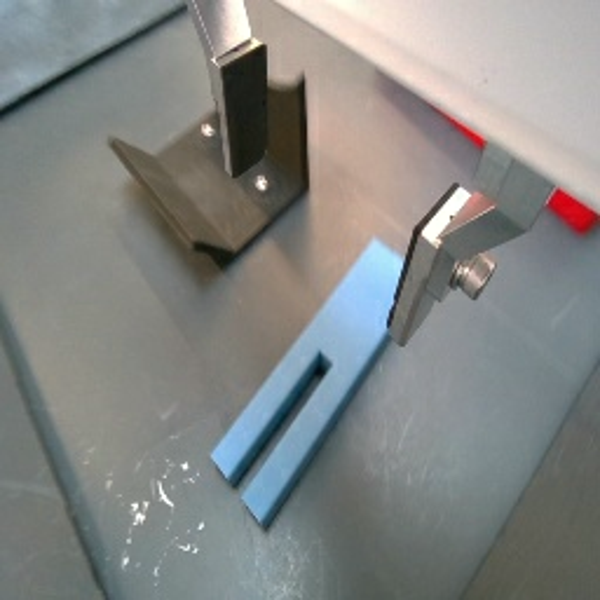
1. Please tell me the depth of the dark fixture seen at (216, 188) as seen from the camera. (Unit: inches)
11.7 in
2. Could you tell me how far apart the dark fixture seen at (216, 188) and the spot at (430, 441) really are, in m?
0.211 m
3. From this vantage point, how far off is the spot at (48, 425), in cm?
22.7 cm
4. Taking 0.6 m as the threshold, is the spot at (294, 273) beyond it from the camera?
No
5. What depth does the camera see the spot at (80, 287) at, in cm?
27.3 cm
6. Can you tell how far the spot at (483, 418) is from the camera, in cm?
21.0 cm
